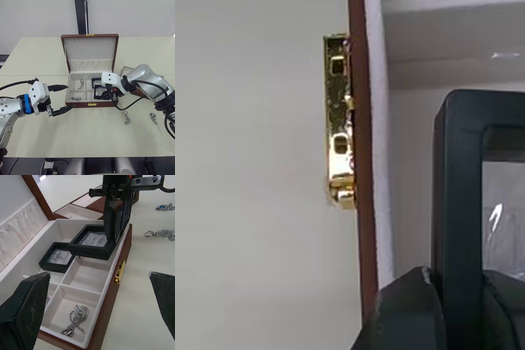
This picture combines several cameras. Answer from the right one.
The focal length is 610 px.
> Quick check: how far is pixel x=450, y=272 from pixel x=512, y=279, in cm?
1.0 centimeters
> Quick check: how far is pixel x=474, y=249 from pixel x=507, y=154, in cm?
2.1 centimeters
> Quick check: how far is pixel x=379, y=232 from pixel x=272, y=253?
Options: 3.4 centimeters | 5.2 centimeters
5.2 centimeters
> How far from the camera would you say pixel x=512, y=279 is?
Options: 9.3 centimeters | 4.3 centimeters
9.3 centimeters
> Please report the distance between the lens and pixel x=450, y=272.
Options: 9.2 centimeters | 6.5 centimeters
9.2 centimeters
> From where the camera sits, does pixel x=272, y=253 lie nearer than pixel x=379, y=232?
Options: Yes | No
No
